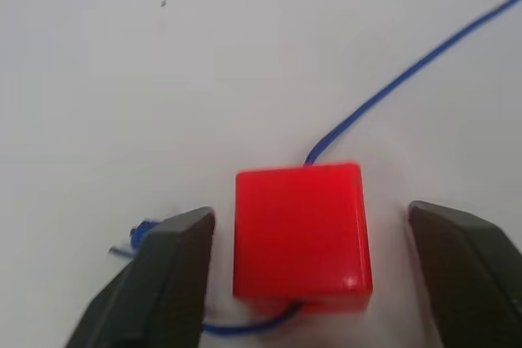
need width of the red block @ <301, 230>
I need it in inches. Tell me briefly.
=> To fit around the red block @ <301, 230>, the fingers should spread 1.2 inches.
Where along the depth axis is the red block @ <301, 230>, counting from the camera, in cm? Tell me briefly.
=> The red block @ <301, 230> has a depth from the camera of 9.0 centimetres.
